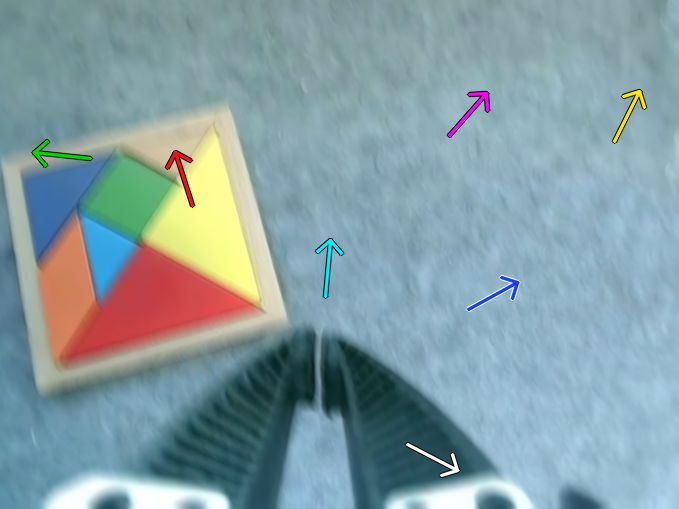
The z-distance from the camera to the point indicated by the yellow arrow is 28 centimetres.
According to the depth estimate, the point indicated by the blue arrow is 25 centimetres from the camera.
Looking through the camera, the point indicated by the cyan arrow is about 25 centimetres away.
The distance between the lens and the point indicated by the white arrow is 8 centimetres.
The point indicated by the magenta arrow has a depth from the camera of 28 centimetres.
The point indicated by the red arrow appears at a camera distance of 25 centimetres.
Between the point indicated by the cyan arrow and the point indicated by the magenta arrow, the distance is 12 centimetres.
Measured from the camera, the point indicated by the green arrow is 25 centimetres away.
